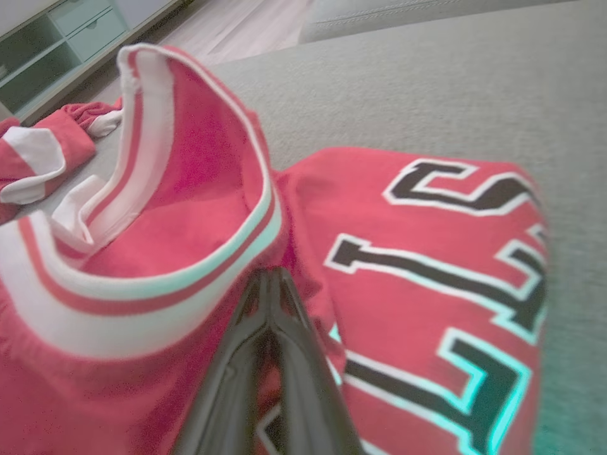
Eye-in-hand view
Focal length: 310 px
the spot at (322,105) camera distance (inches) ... 8.7
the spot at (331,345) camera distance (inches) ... 3.3
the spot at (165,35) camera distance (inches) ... 92.4
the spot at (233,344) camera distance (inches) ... 2.8
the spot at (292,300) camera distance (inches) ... 3.3
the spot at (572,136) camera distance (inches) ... 5.6
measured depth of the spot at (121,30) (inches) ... 77.5
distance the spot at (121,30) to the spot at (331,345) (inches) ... 102.2
